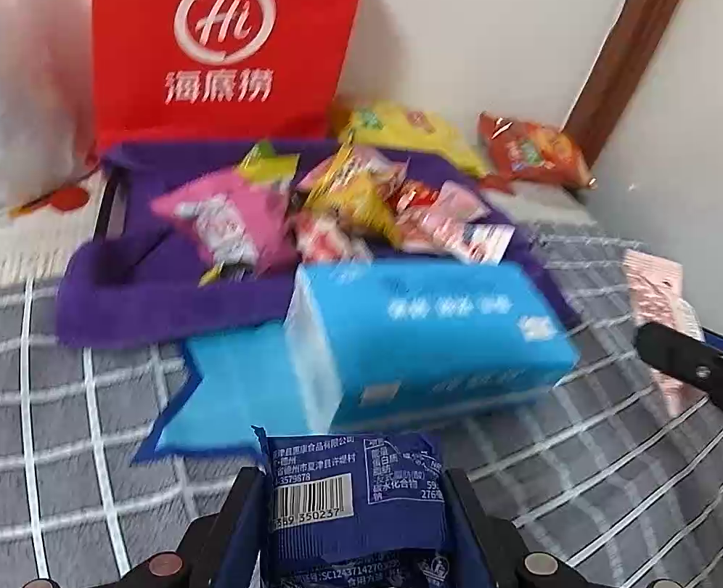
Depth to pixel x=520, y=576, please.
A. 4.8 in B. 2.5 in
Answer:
B
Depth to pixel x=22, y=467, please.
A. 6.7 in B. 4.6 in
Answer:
A
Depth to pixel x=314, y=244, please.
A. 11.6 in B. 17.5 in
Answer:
A
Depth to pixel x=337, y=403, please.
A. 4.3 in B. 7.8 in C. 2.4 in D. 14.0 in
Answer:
B
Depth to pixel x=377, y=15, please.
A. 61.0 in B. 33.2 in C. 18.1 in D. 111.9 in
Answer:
C
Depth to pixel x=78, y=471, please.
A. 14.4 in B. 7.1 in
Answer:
B
